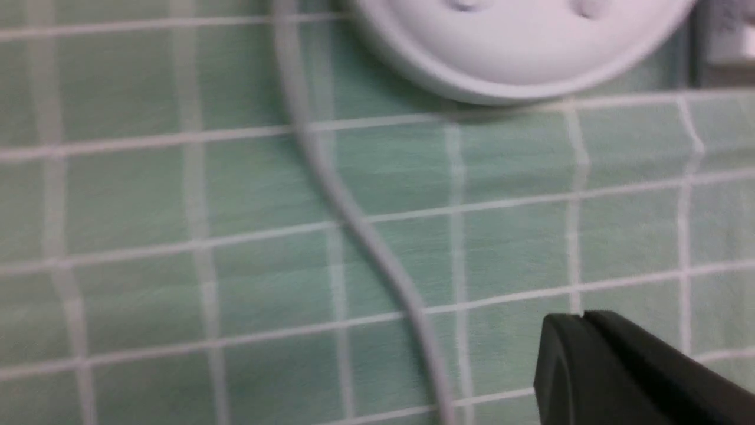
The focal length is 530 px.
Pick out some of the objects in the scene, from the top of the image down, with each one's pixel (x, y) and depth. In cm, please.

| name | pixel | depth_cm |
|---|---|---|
| gray cable | [288, 51] | 19.8 |
| white round plastic device | [486, 52] | 17.8 |

